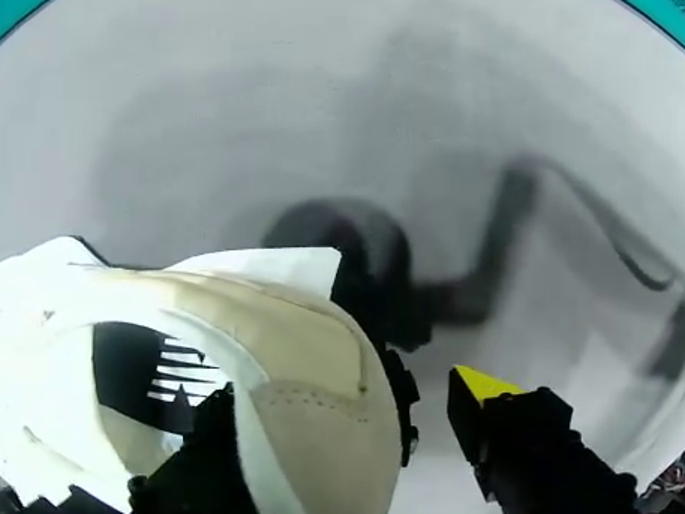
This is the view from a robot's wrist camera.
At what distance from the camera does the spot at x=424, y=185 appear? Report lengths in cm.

15

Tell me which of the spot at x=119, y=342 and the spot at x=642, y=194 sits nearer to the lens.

spot at x=119, y=342

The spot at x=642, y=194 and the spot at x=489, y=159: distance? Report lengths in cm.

15

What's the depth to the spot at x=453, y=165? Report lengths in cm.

15

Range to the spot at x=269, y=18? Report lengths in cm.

14

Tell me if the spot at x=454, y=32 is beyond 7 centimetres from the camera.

Yes

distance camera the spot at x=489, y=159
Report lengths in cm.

15

